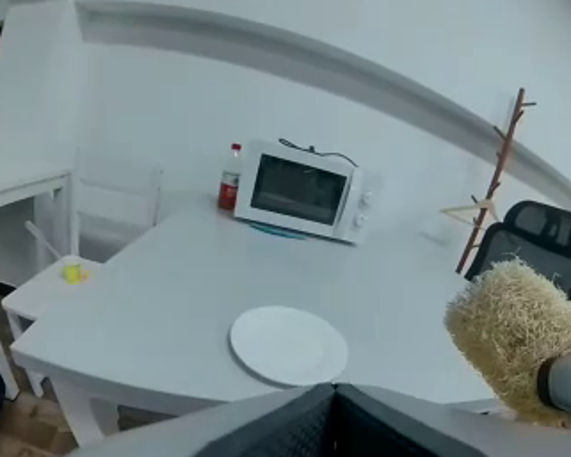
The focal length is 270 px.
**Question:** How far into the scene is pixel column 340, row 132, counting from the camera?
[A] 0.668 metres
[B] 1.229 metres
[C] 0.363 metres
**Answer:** B

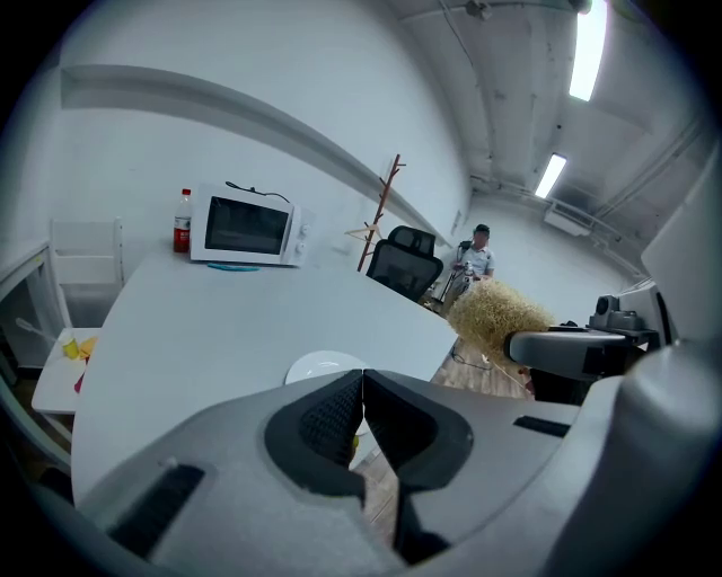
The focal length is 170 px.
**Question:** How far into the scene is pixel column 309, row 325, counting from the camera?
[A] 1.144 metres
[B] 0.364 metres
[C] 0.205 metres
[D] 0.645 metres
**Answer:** B

